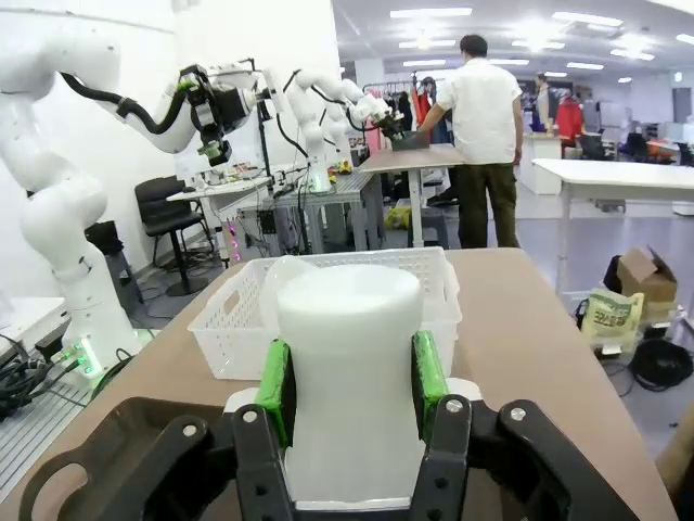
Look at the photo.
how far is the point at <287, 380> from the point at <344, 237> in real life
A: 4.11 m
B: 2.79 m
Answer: B
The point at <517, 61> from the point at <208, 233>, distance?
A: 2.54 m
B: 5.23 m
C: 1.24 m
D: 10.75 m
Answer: B
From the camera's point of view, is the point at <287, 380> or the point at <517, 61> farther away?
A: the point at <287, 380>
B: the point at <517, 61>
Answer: B
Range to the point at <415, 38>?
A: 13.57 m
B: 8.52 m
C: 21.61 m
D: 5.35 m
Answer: D
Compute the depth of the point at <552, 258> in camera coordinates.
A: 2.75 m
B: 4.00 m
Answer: A
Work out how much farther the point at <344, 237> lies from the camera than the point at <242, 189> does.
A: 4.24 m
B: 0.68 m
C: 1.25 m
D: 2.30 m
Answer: B
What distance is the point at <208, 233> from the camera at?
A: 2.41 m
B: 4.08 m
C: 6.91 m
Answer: B
